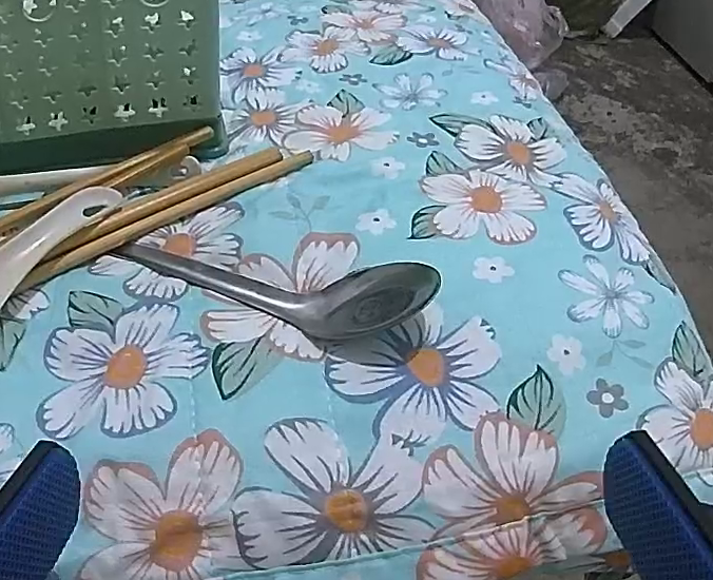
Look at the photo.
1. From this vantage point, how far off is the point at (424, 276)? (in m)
Maybe 0.261 m.
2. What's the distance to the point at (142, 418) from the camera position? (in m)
Roughly 0.218 m.
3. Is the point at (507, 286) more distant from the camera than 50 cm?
No.
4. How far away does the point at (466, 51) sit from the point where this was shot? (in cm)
About 46.7 cm.
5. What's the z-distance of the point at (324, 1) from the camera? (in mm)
The point at (324, 1) sits about 516 mm away.
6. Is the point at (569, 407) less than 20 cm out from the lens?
No.
